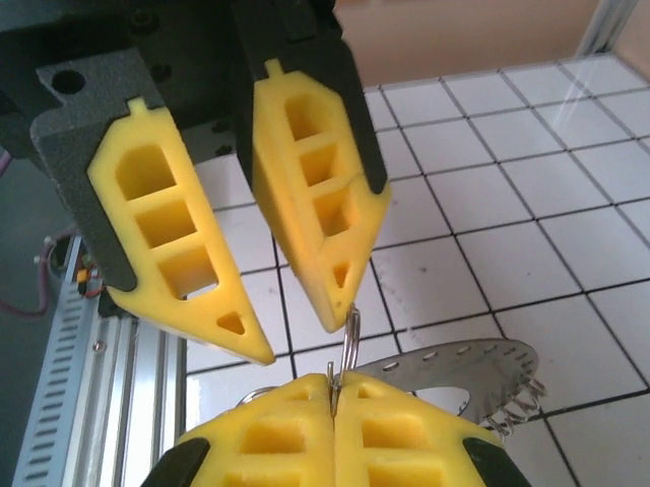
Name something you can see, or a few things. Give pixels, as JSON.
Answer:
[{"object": "thin wire keyring", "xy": [352, 335]}]

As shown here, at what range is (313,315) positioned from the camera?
0.40 metres

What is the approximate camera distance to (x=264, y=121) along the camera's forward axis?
0.309 ft

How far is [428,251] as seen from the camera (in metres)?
0.44

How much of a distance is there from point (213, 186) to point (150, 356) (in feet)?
0.75

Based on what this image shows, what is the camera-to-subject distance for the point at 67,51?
3.34 inches

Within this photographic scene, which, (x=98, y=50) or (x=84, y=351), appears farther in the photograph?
(x=84, y=351)

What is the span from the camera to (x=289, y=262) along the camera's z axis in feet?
0.40

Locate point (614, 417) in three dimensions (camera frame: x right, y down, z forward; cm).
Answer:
(24.2, 14.2, 33.2)

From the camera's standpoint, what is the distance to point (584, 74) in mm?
635

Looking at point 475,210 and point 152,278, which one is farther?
point 475,210

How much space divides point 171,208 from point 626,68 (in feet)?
2.66

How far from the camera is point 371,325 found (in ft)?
1.28

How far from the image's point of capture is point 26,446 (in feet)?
1.10

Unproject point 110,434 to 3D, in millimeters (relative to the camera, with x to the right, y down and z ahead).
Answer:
(-183, 160, 339)

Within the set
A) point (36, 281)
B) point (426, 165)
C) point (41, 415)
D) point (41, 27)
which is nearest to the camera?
point (41, 27)

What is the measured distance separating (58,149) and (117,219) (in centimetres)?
1.7

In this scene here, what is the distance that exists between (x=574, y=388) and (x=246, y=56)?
386 mm
